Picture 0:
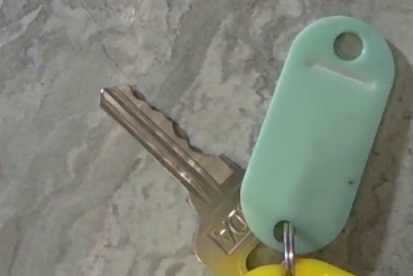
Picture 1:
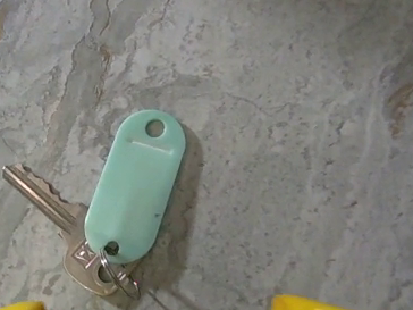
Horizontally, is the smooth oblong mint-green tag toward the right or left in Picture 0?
Right

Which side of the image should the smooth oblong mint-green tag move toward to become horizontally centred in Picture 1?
Right

